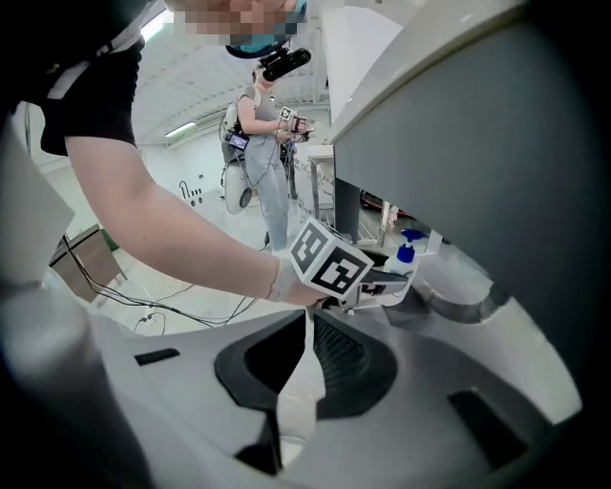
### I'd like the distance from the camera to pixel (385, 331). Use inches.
2.7 in

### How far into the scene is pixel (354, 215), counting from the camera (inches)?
14.6 in

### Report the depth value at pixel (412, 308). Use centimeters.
27.8 cm

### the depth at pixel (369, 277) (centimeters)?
18.7 cm

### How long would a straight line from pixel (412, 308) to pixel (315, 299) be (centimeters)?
25.1 cm

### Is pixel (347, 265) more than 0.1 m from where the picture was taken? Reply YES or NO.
YES

